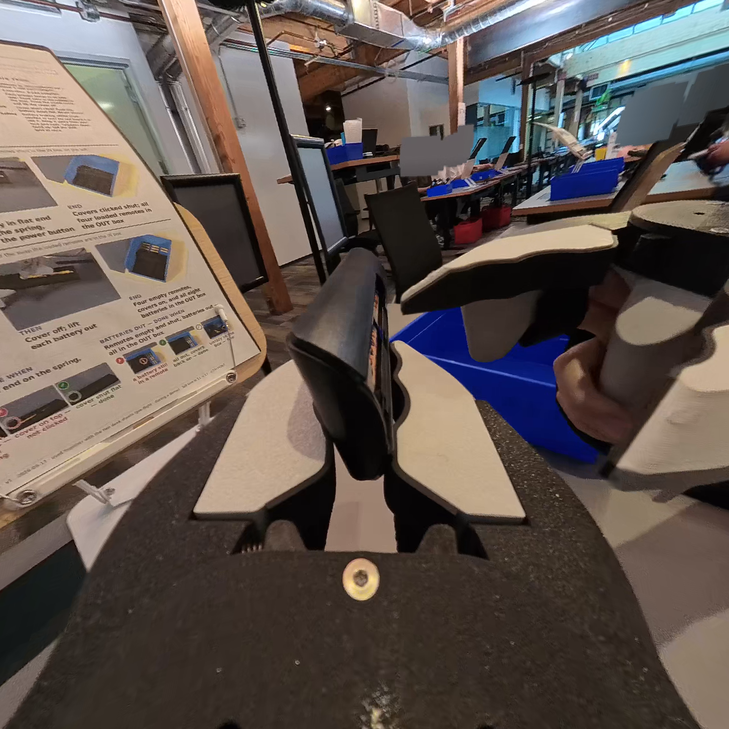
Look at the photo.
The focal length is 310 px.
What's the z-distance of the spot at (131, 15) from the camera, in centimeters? 281.8 cm
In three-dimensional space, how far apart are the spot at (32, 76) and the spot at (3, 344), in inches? 12.1 in
